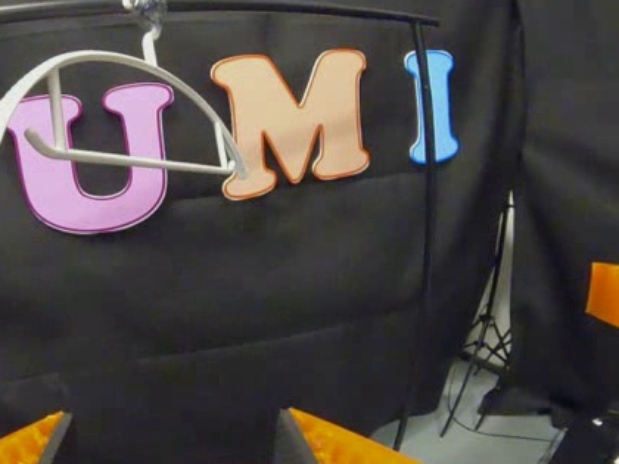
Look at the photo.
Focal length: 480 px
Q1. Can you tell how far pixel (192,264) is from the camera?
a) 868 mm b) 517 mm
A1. a)

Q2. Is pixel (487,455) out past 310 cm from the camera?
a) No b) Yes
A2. a)

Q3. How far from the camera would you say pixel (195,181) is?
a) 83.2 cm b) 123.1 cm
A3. a)

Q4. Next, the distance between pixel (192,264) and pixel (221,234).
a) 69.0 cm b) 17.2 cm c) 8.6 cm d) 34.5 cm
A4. c)

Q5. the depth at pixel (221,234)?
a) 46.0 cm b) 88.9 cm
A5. b)

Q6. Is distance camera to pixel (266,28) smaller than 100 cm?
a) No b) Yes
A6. b)

